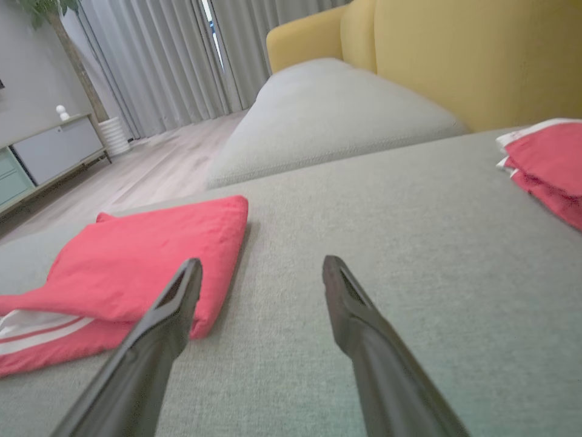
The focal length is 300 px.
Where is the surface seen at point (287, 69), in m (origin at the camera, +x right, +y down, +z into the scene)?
(-0.033, -1.146, 2.400)

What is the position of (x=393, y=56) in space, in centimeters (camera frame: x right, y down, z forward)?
(35.8, -57.3, 113.8)

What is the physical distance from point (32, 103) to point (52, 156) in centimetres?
71.0

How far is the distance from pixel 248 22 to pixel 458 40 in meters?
3.14

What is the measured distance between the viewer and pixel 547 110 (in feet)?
1.69

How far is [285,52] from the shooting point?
2524mm

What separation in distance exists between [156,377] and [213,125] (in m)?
3.38

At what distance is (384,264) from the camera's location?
0.727ft

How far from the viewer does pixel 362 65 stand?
162.7cm

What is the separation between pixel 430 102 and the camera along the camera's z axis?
27.66 inches

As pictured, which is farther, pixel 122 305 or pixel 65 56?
pixel 65 56

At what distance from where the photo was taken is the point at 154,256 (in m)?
0.22

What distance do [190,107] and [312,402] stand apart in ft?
12.86

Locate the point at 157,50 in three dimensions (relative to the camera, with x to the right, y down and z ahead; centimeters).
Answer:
(-148.2, -187.7, 329.7)

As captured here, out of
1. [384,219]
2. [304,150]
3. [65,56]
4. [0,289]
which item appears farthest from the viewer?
[65,56]

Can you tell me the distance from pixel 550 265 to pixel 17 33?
370.1 centimetres

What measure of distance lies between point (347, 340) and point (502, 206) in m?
0.23

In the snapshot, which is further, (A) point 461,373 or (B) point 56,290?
(B) point 56,290

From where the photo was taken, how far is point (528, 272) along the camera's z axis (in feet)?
0.64

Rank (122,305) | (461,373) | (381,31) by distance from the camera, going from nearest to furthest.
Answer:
1. (461,373)
2. (122,305)
3. (381,31)

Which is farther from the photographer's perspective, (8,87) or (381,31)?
(8,87)

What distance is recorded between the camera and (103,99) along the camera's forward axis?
11.012ft

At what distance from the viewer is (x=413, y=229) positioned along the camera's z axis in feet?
0.82
